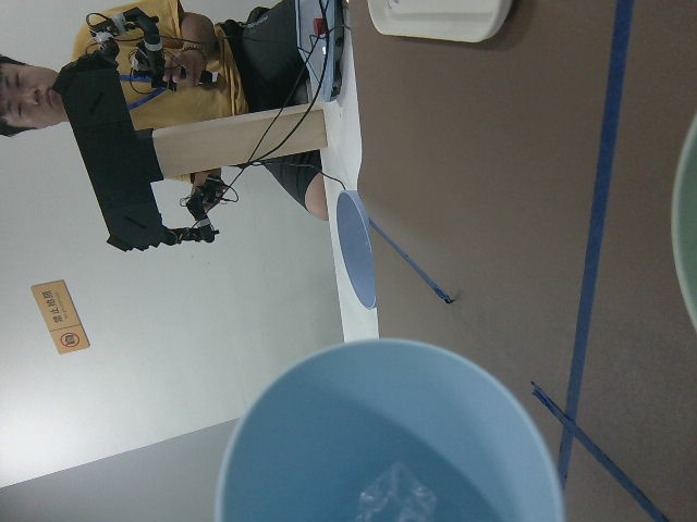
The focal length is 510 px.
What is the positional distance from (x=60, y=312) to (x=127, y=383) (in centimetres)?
50.7

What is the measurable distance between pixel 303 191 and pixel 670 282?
1.254 m

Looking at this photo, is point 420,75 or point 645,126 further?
point 420,75

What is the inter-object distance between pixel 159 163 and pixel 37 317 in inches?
67.25

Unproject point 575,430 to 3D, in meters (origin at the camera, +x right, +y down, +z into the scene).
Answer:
(0.152, 0.112, 0.340)

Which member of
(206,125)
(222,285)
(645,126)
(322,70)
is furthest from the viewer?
(222,285)

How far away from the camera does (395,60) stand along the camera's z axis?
478 millimetres

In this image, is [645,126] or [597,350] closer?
[645,126]

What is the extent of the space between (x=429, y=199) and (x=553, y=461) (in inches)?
9.64

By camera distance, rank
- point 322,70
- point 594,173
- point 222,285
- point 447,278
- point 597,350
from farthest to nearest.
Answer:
point 222,285, point 322,70, point 447,278, point 597,350, point 594,173

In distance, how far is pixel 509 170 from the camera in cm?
34.3

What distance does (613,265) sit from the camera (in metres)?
0.272

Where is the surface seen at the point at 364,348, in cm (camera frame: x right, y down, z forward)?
(0.6, 3.3, 19.6)

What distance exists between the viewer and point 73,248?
2.336m

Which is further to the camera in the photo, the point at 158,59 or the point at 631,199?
the point at 158,59

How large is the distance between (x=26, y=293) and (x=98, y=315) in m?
0.324

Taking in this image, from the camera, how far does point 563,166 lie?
291mm

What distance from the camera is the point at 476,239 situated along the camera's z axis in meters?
0.411

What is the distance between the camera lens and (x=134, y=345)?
2.590 m

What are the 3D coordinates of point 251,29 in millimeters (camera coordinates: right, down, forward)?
(-270, -646, 1394)

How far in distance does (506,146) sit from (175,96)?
4.241 ft

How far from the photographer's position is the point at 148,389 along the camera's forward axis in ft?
8.862

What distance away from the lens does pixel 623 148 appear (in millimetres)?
247
